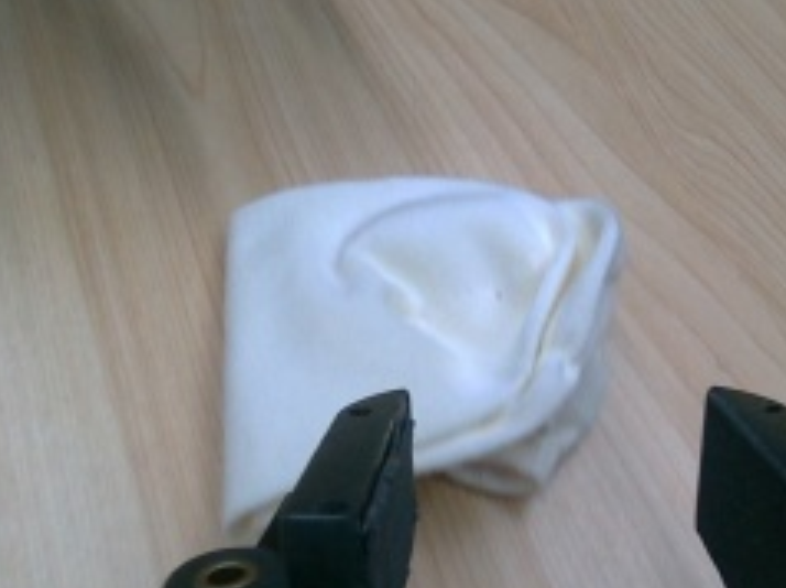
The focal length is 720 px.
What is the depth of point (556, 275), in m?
0.16
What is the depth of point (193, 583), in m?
0.07
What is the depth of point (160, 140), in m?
0.20
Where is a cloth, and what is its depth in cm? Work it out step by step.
Location: (417, 285)
Edges: (226, 351), (599, 351)
Size in pixels = 599 − 226 = 373 px
Actual size ≈ 8.2 cm
Depth = focal length × actual size ÷ size in pixels = 720 × 8.2 ÷ 373 = 15.8 cm
